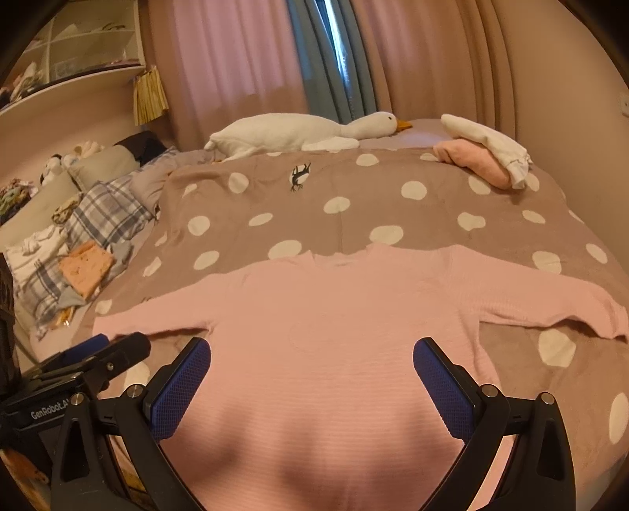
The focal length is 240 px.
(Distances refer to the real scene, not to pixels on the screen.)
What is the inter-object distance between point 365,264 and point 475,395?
326 mm

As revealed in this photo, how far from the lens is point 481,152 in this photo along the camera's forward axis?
45.2 centimetres

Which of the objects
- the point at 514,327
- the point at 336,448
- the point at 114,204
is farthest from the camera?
the point at 114,204

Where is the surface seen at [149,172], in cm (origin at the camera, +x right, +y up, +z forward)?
(-77.3, 45.8, 87.9)

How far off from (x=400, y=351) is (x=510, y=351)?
0.14 metres

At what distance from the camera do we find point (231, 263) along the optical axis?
48.2 cm

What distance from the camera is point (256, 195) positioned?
0.68 m

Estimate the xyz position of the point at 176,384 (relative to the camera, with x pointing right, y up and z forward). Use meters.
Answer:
(-0.052, -0.043, 0.074)

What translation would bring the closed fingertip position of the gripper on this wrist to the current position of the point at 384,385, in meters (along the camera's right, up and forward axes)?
(0.072, -0.083, 0.096)

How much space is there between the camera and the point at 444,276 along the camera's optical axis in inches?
12.52

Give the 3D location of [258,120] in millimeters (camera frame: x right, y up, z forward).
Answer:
(-203, 547, 751)

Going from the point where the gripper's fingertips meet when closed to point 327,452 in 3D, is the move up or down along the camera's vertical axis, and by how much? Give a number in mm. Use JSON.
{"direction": "down", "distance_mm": 133}

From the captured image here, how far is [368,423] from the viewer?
19.6 centimetres

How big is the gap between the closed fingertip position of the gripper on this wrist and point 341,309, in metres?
0.19

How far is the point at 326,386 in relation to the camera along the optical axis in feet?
0.78

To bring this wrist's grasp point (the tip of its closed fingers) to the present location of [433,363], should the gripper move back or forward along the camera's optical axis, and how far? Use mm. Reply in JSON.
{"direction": "back", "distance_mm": 40}

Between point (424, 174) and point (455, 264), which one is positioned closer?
point (455, 264)

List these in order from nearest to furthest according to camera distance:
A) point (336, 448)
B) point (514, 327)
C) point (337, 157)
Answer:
point (336, 448) → point (514, 327) → point (337, 157)

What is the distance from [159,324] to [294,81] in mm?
1415

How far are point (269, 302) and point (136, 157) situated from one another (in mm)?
1406

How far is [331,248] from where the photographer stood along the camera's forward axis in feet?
1.49

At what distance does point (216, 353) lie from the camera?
299mm

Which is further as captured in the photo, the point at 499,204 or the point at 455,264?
the point at 499,204

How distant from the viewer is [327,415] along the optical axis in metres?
0.21

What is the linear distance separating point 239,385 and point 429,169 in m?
0.65

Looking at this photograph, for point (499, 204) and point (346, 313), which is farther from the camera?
point (499, 204)

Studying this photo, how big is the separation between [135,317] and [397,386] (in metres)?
0.49
